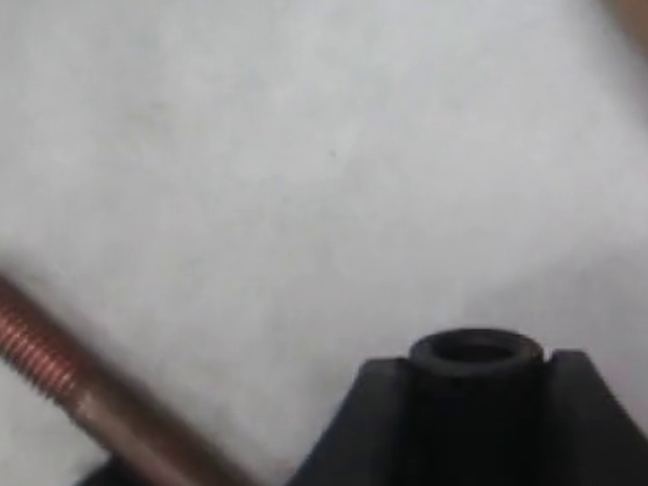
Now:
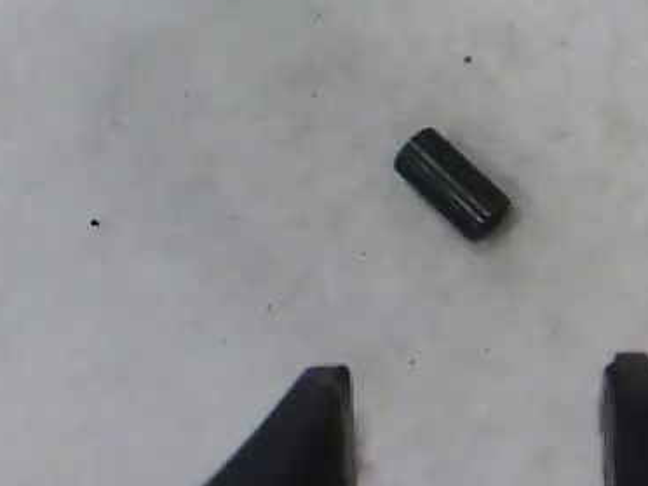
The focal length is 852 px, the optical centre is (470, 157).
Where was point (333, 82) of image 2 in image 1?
out of view
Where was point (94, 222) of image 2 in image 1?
out of view
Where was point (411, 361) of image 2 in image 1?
out of view
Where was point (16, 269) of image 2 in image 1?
out of view
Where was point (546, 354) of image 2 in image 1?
out of view
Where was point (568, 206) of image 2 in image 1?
out of view
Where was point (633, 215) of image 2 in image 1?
out of view
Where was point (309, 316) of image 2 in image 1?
out of view
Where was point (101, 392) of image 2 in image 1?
out of view
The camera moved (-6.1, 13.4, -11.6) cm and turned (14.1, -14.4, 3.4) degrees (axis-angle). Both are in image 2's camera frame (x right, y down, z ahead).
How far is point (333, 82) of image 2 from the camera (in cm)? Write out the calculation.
In image 1: out of view, so can't triangulate
Depth ≈ 25.9 cm
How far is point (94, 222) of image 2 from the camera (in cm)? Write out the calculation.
In image 1: out of view, so can't triangulate
Depth ≈ 26.5 cm
